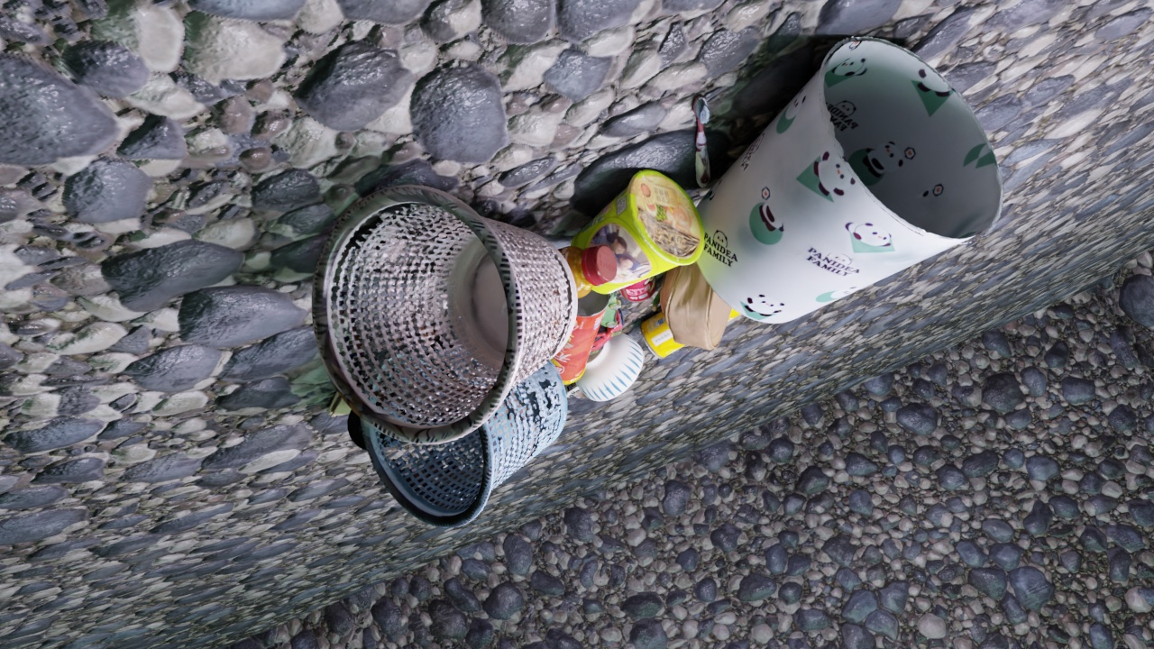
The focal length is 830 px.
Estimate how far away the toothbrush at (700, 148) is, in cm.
87.3
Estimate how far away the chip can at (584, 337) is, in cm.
113.6
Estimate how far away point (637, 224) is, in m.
0.861
